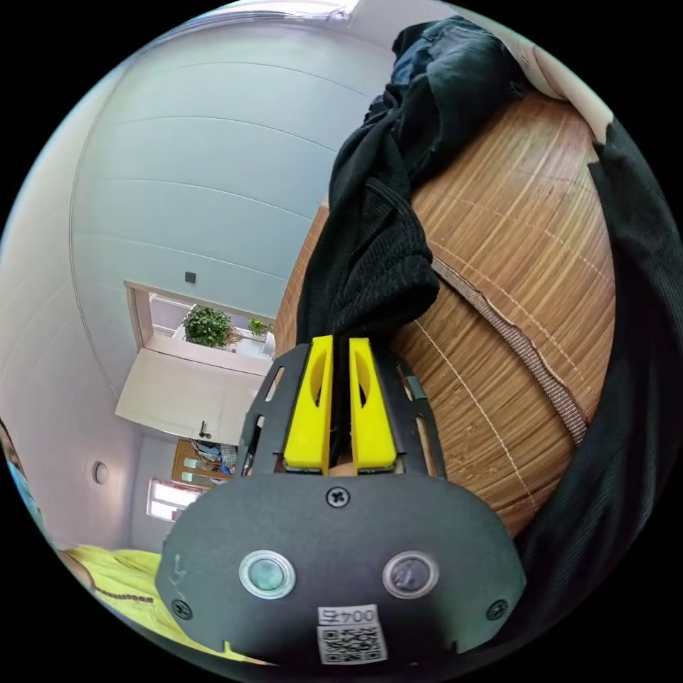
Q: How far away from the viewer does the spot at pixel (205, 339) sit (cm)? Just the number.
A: 258.6
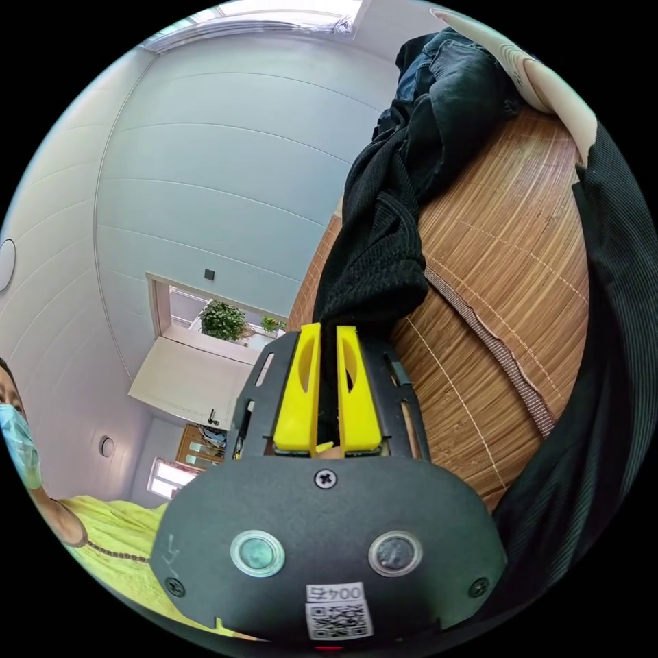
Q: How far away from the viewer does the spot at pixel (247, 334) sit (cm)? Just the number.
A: 310.2
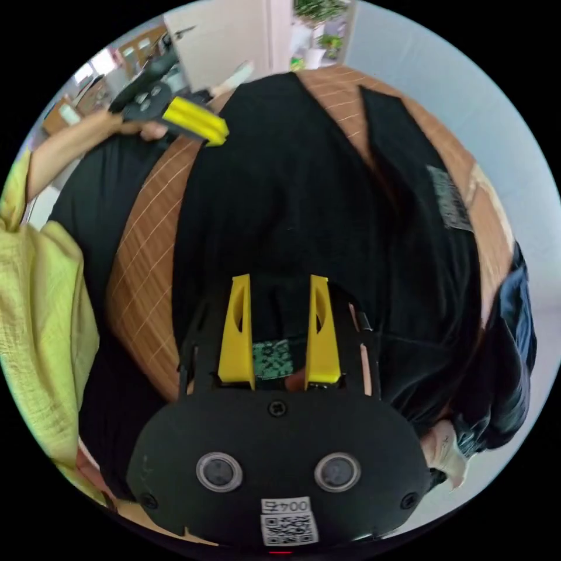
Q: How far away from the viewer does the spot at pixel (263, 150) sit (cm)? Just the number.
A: 23.1
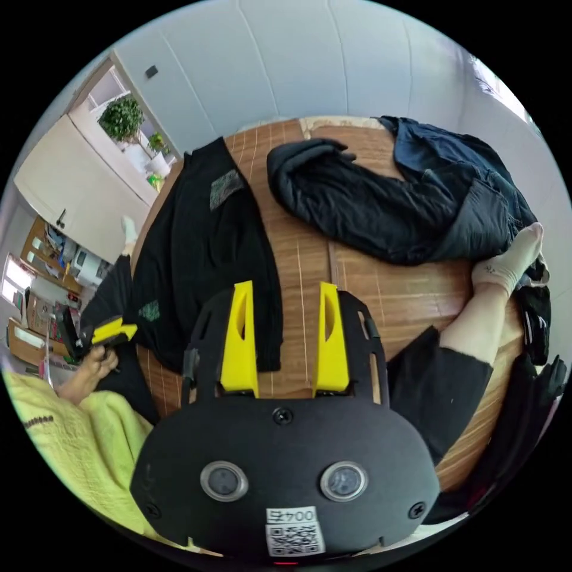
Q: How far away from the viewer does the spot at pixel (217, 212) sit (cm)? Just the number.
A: 45.2
